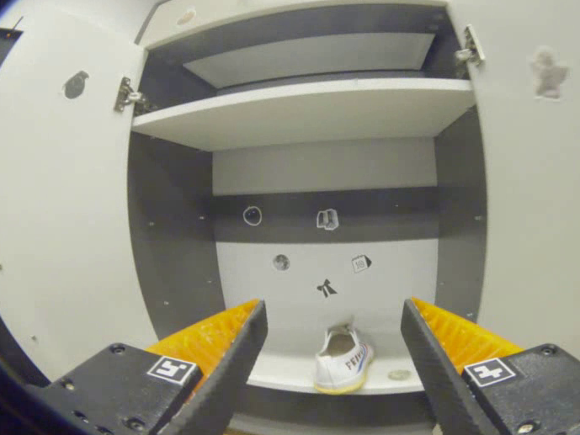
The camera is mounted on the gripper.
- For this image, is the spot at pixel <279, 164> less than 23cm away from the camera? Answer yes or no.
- no
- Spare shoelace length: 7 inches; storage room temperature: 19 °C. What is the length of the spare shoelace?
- The spare shoelace is 7 inches long.
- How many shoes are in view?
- There is one shoe.
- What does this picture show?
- A gripper with orange and black fingers reaches toward a white shoe inside an open cabinet with stickers on its back panel and doors.
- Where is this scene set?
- An open cabinet
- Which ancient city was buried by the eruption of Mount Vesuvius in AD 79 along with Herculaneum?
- Pompeii was buried by that eruption.
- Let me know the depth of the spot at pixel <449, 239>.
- approximately 41.7cm
